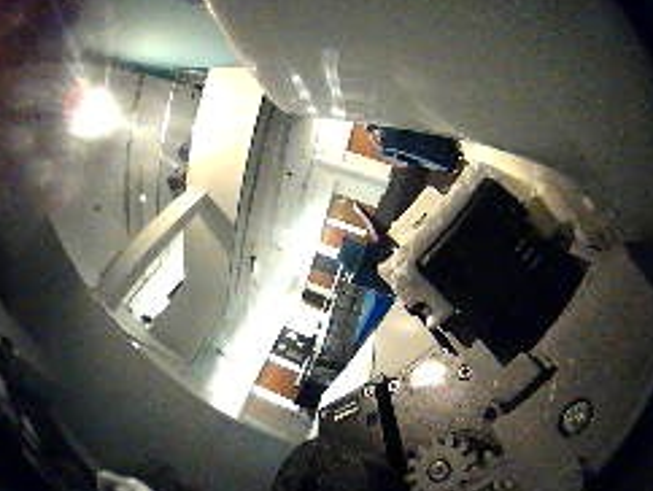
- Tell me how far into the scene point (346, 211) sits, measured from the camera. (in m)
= 5.73
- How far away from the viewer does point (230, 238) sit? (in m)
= 3.62
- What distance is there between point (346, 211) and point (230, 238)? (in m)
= 3.28
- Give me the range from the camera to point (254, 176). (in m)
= 3.67
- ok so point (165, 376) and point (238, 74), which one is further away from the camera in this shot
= point (238, 74)
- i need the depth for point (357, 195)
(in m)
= 5.58
